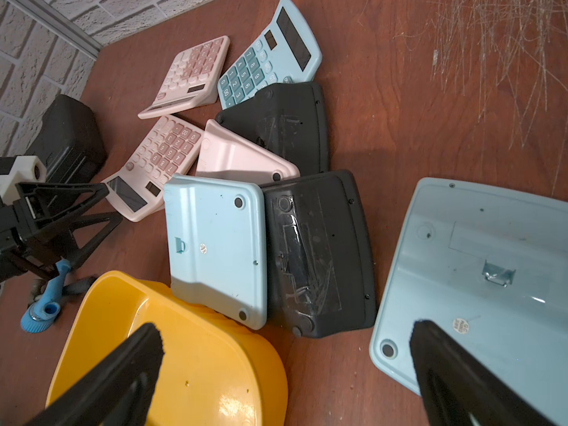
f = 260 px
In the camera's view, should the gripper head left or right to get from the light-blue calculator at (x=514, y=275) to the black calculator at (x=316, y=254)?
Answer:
left
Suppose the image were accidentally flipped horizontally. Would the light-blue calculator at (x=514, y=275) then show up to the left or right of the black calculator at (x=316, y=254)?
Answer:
left
